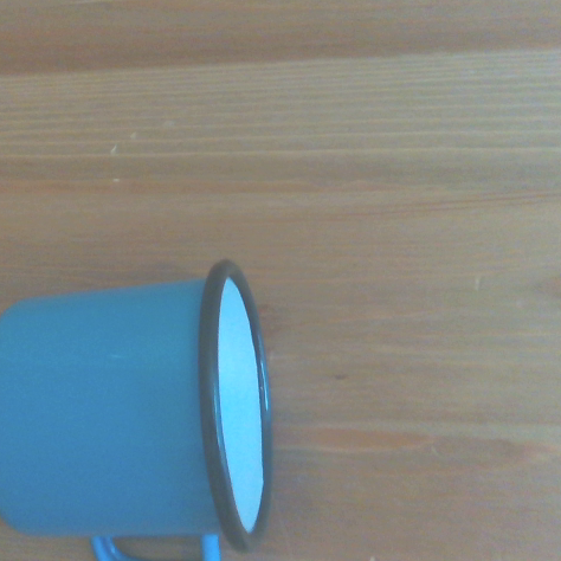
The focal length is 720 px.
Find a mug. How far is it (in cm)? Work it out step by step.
Location: (105, 413)
Edges: (102, 291), (140, 536)
Size in the image = √((140 − 102)² + (536 − 291)²) = 248 px
Physical size ≈ 7.7 cm
Depth = focal length × physical size / size in the image = 720 × 7.7 / 248 = 22.4 cm
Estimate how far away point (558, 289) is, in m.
0.27
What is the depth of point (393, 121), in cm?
29.2
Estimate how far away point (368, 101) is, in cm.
29.6
